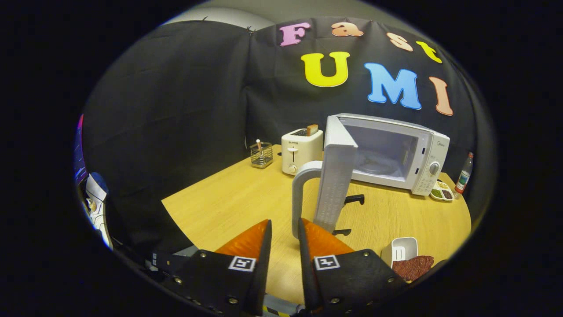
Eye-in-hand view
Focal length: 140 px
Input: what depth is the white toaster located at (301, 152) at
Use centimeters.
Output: 47.7 cm
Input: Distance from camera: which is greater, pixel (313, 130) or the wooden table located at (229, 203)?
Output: Pixel (313, 130)
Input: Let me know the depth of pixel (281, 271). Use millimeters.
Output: 191 mm
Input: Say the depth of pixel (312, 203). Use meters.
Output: 0.374 m
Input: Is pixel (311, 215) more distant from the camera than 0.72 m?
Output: No
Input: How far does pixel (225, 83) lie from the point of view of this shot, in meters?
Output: 0.742 m
